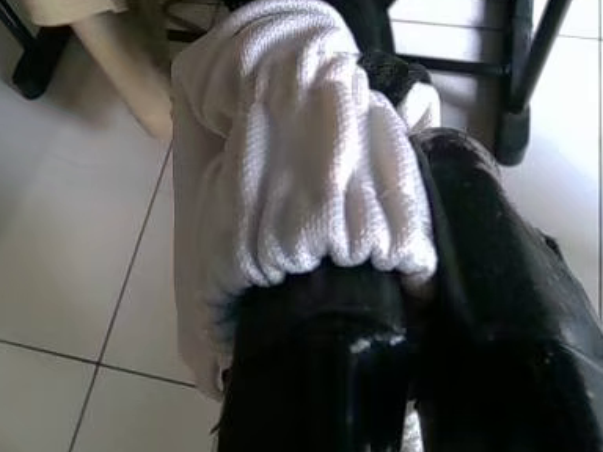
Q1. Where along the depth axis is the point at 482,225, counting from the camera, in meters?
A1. 0.063 metres

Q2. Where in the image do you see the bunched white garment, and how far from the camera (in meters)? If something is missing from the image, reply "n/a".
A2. 306,170, 0.065 metres

